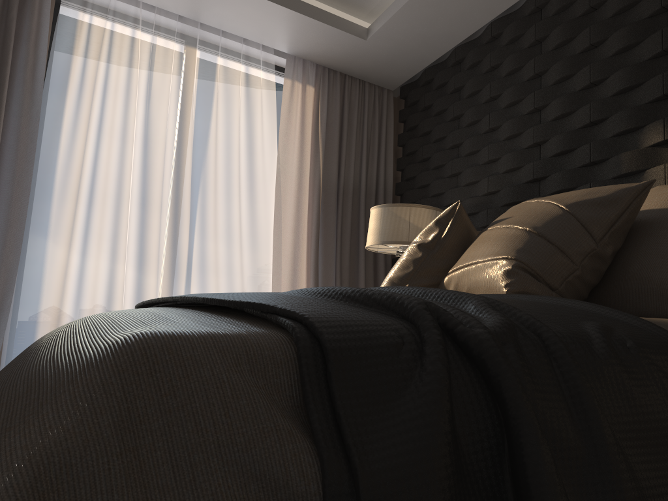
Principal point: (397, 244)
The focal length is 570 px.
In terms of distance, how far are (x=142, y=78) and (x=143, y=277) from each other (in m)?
1.26

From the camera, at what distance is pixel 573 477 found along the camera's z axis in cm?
59

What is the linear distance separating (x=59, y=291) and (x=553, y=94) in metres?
2.90

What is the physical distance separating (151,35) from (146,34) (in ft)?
0.09

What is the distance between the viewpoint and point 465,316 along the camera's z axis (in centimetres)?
64

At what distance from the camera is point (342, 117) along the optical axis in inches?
175

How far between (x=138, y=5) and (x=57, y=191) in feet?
4.14

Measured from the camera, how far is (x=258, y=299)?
68 centimetres

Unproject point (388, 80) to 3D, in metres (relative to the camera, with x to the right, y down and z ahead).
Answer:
(-0.07, -1.30, 4.54)

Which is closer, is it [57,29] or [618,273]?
[618,273]

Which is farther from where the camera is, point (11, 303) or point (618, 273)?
point (11, 303)

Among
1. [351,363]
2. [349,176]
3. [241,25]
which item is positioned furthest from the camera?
[349,176]

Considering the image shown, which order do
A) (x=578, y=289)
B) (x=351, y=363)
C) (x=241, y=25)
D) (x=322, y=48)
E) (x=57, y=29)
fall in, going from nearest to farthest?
(x=351, y=363) → (x=578, y=289) → (x=57, y=29) → (x=241, y=25) → (x=322, y=48)

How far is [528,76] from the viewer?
10.6 ft

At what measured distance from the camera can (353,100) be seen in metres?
4.52

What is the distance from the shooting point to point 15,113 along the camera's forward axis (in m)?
3.08

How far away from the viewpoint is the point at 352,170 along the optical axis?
4407 millimetres

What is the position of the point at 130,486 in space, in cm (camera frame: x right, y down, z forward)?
(-19, 18, 42)

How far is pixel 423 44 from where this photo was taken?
3943 millimetres

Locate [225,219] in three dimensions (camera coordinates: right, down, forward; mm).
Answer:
(-1144, -169, 3825)

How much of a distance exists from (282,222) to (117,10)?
1640 millimetres

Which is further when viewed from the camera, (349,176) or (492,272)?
(349,176)

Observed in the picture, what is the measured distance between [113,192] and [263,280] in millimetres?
1085
